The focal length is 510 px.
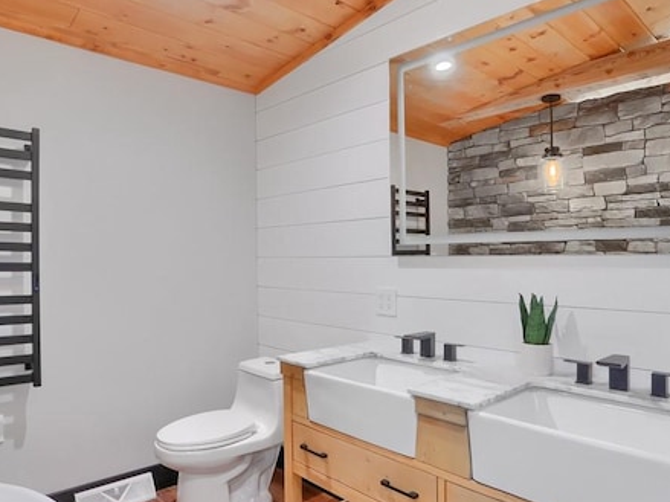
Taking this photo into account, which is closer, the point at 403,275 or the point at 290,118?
the point at 403,275

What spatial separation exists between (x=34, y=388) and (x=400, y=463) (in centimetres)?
171

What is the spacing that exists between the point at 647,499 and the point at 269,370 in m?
1.69

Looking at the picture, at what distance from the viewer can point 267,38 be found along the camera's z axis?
2556 millimetres

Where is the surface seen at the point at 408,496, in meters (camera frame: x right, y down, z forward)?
(0.22, 0.75, 1.55)

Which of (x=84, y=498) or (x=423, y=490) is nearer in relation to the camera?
(x=423, y=490)

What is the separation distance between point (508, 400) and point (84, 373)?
1.94 meters

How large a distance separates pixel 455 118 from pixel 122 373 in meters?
2.00

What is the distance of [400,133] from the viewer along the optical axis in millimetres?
2278

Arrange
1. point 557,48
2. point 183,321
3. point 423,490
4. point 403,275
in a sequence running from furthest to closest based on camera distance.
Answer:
point 183,321
point 403,275
point 557,48
point 423,490

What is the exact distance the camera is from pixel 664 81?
1.57m

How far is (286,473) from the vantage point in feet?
6.55

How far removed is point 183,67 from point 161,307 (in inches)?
51.3

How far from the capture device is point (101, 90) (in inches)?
97.7

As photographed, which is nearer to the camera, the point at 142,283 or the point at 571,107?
the point at 571,107

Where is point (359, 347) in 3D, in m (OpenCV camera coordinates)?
(0.11, 0.43, 2.26)

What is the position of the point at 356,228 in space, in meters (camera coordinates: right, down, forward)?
(0.10, -0.11, 2.47)

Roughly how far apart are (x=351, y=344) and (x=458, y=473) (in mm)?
1048

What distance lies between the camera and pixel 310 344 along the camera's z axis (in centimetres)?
272

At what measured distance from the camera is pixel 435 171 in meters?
2.16

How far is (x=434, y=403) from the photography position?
4.80 feet

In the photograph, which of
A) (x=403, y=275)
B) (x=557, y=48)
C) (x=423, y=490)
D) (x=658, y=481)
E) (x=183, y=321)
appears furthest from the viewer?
(x=183, y=321)

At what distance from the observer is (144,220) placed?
2615 millimetres
